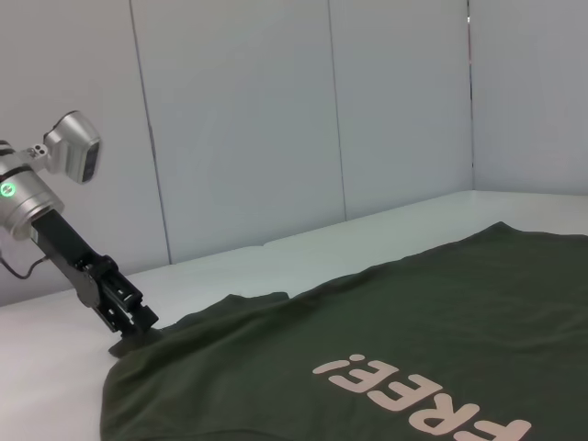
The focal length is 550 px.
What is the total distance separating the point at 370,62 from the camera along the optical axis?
111.3cm

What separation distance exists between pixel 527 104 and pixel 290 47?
20.52 inches

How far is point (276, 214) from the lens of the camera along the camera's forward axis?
1.026 metres

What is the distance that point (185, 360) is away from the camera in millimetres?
494

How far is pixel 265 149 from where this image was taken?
99.8cm

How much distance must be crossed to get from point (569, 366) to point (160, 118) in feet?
2.232

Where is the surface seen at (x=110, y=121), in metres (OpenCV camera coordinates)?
(-0.283, -0.152, 0.842)

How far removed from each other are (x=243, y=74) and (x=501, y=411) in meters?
0.730

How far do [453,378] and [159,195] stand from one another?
60.2 centimetres

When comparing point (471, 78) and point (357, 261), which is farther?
point (471, 78)

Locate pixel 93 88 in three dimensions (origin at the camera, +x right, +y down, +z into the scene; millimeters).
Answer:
(-302, -197, 823)

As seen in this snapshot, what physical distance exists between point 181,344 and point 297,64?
65.2 centimetres

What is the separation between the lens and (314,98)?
3.434ft

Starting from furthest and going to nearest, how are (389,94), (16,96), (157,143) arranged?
(389,94) > (157,143) > (16,96)

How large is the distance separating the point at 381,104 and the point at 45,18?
2.086 ft

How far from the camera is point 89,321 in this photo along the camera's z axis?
0.659m

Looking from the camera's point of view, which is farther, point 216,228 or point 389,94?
point 389,94

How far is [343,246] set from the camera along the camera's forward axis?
90.0cm

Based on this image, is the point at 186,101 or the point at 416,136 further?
the point at 416,136

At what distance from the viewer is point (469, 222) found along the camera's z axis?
97.0 cm

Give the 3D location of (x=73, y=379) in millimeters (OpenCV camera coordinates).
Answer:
(-201, 140, 500)

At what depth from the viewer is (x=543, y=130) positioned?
1.149m

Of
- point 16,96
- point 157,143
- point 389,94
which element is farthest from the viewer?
point 389,94
